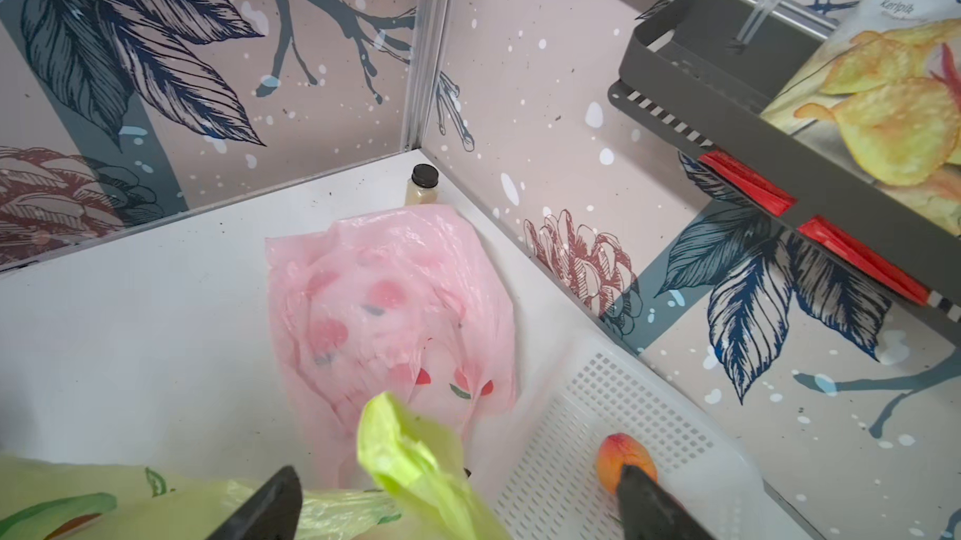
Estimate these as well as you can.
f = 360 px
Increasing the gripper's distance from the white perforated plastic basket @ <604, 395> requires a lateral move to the left.
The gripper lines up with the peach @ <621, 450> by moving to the right.
